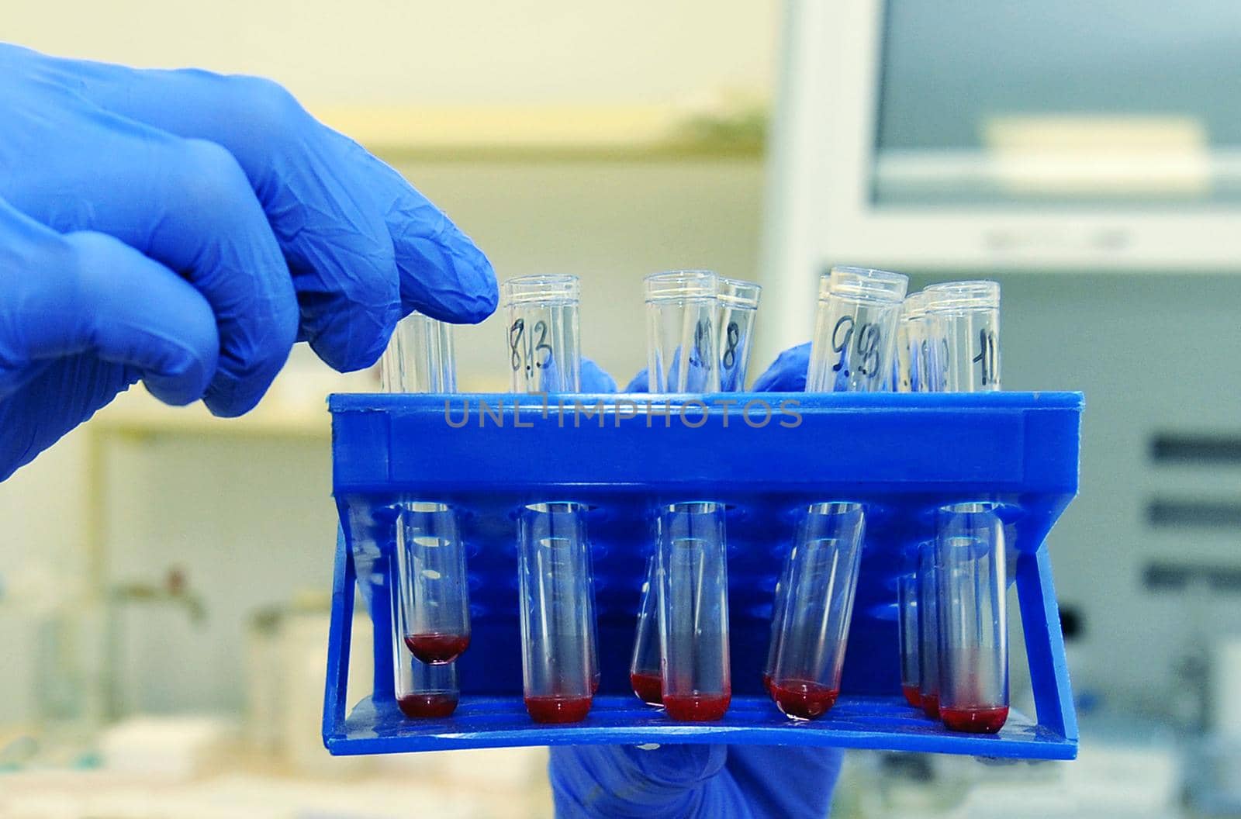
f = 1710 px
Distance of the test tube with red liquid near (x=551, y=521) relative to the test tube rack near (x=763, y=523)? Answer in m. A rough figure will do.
The real-world distance between the test tube rack near (x=763, y=523) and the test tube with red liquid near (x=551, y=521) is approximately 0.05 m.
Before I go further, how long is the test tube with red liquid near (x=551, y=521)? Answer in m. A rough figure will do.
The longest side of the test tube with red liquid near (x=551, y=521) is approximately 0.10 m.
